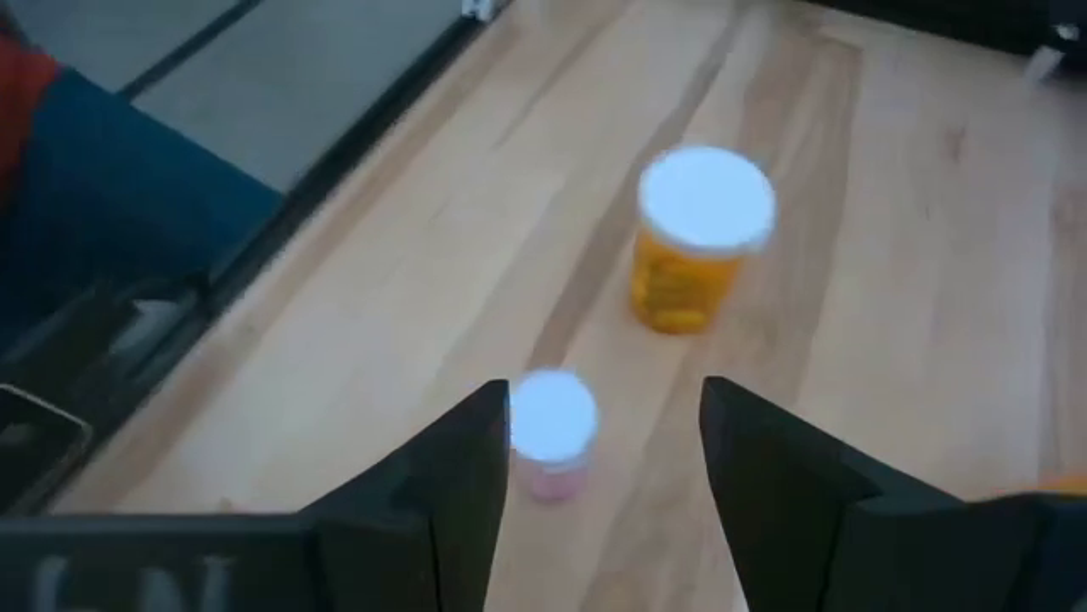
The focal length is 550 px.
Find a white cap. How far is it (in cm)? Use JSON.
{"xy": [704, 187], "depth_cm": 17.8}
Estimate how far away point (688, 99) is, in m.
0.29
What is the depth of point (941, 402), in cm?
20.7
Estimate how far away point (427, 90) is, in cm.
30.4
